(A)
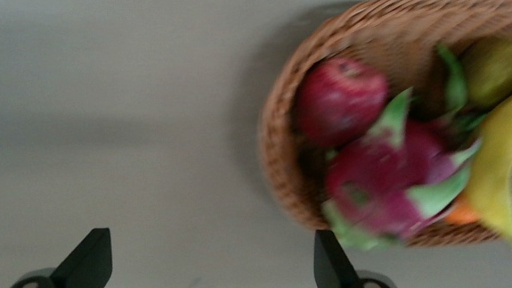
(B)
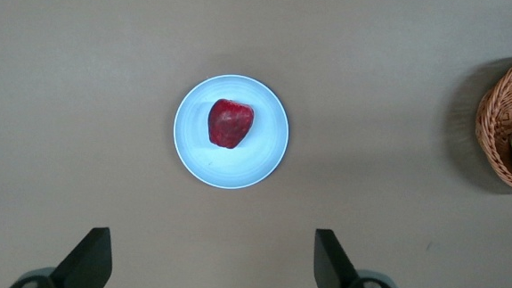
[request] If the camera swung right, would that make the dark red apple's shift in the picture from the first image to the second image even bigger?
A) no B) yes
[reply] B
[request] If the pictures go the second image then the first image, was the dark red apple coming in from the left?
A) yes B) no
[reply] A
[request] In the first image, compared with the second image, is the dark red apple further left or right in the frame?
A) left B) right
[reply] B
